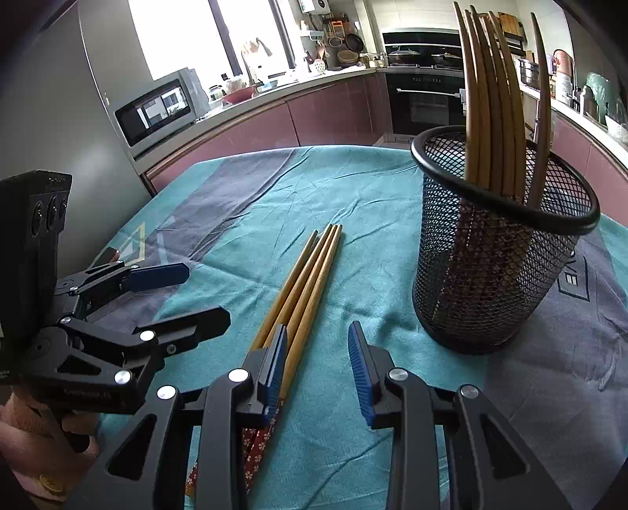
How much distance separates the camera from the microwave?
The microwave sits about 22.6 inches away.
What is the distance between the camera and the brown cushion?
I don't see any brown cushion in this image.
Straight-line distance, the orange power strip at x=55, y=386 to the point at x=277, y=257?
I can't tell, because I don't see any orange power strip.
